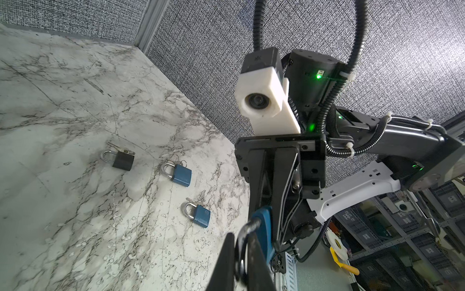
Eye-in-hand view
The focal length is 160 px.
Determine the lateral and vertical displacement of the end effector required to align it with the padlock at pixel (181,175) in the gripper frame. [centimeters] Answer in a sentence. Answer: Shift 12.9 centimetres left and 13.1 centimetres down.
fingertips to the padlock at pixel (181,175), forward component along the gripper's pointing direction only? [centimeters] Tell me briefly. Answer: 25.0 centimetres or so.
